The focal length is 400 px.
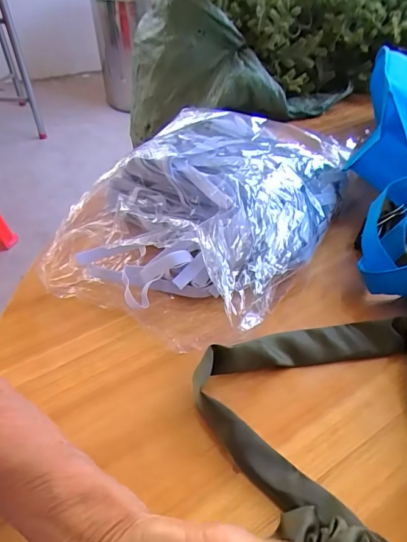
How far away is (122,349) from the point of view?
1.149 ft

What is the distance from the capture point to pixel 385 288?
14.53 inches

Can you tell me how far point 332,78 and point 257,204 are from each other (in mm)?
474

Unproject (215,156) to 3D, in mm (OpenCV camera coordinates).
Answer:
(13, -122, 425)

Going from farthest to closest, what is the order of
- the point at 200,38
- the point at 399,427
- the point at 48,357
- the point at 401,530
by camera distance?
1. the point at 200,38
2. the point at 48,357
3. the point at 399,427
4. the point at 401,530

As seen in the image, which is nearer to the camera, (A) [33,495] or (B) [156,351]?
(A) [33,495]

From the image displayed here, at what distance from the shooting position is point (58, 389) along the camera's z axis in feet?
1.052

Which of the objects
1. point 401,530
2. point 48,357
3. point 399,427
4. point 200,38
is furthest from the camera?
point 200,38

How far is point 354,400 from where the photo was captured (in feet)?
1.035

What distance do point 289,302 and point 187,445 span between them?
0.163m

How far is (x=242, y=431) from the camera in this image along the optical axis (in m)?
0.280

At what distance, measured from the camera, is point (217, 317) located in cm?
37.0

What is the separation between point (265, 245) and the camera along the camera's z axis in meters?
0.342

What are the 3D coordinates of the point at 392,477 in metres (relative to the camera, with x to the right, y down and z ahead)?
(0.132, 0.144, 0.278)

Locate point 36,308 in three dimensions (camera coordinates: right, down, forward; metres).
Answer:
(-0.161, 0.036, 0.385)

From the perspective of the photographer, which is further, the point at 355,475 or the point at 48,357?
the point at 48,357

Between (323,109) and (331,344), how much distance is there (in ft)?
1.534

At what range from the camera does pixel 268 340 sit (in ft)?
1.089

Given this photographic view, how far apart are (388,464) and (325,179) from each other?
28.8 centimetres

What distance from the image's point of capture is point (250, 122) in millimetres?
530

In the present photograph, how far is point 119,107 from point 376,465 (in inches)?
100.04

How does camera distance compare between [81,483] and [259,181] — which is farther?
[259,181]

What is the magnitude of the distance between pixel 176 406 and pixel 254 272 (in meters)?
0.121
